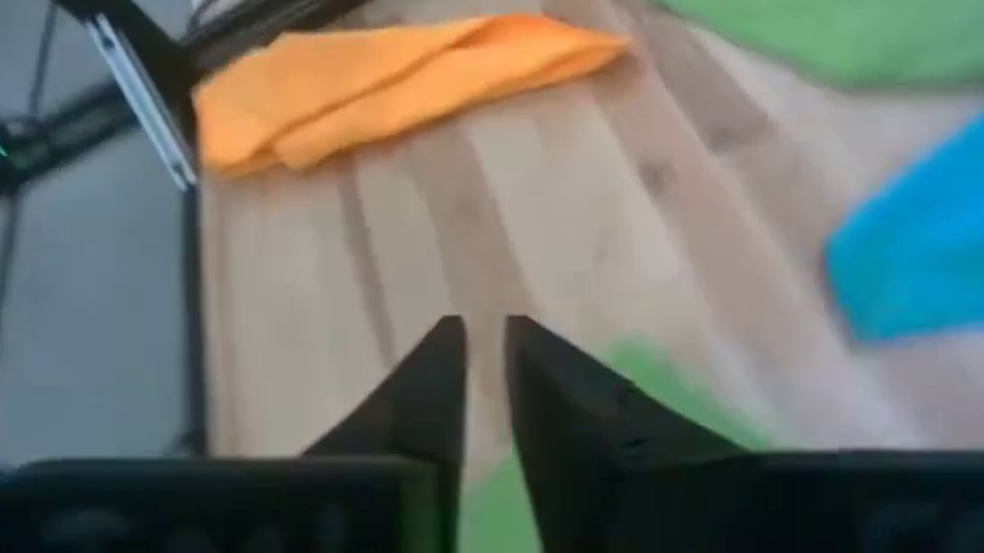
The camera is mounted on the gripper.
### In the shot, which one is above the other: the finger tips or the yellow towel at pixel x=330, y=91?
The yellow towel at pixel x=330, y=91 appears above the finger tips in the shot.

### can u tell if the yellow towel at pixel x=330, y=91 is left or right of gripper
Pretty sure it's left.

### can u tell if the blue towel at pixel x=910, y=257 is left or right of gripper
Pretty sure it's right.

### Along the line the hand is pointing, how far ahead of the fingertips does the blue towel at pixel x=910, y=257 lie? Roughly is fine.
Close to 0.16 metres.

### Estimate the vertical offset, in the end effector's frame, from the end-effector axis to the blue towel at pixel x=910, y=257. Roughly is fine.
Shift 0.05 metres down.

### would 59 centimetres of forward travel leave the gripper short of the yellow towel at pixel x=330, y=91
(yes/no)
no

